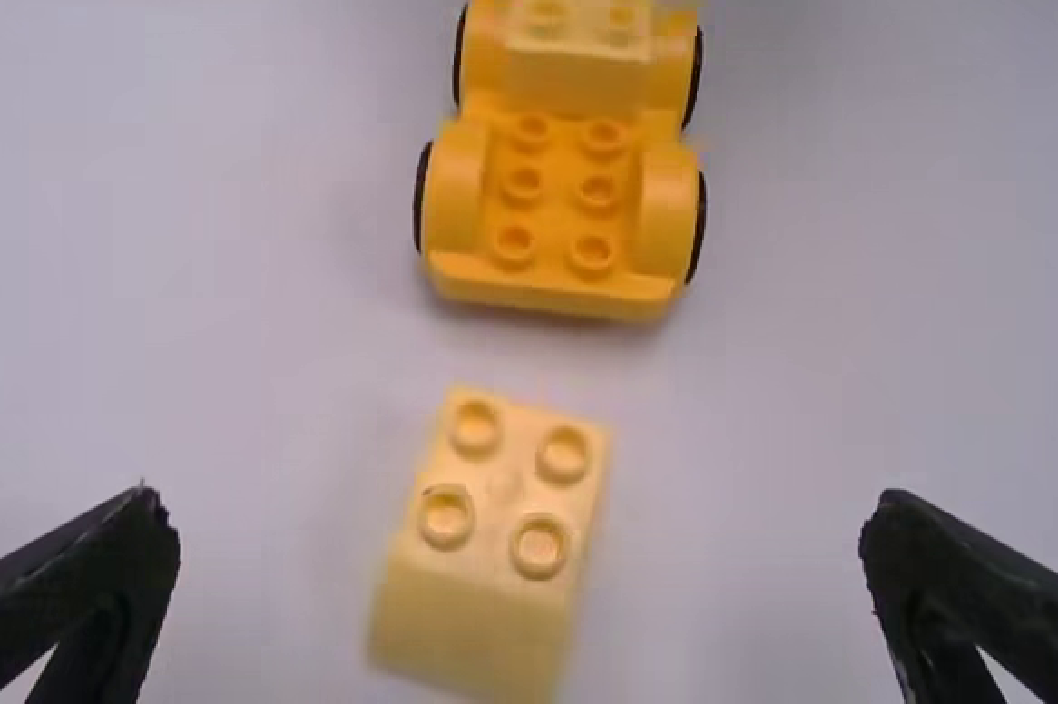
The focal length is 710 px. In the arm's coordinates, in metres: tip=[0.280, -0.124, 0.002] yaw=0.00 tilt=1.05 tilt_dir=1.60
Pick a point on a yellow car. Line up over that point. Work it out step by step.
Yellow car: at (558, 260)
Spot straight below the gripper: (519, 561)
Gap right in the picture ≈ 0.009 m
Gap up in the picture ≈ 0.059 m
Picture right, in the arm's axes = (cos(yaw), sin(yaw)) = (cos(0.00), sin(0.00)) = (1.000, 0.000)
Picture up, in the arm's axes = (-sin(yaw), cos(yaw)) = (0.000, 1.000)
Move = gap right × picture right + gap up × picture up = 0.009 × (1.000, 0.000) + 0.059 × (0.000, 1.000) = (0.009, 0.059) m
Goal = tip + move = (0.280, -0.124) + (0.009, 0.059) = (0.289, -0.065) m
Length of the move = √(0.009² + 0.059²) = 0.060 m
Lined up already (within 0.02 m)? 0.060 ≥ 0.02, so no
